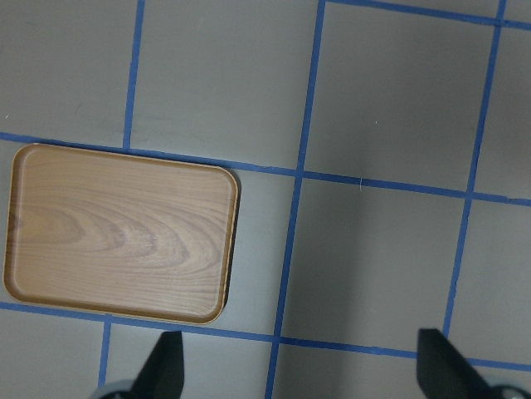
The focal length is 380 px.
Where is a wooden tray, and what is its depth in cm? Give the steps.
Location: (114, 233)
Opposite edges: (9, 220), (231, 247)
Size in the image = √((231 − 9)² + (247 − 220)²) = 224 px
Actual size ≈ 31.1 cm
Depth = focal length × actual size / size in the image = 380 × 31.1 / 224 = 52.8 cm
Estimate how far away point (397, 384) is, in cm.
56.0
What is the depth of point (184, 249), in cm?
54.0
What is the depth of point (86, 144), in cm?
53.1
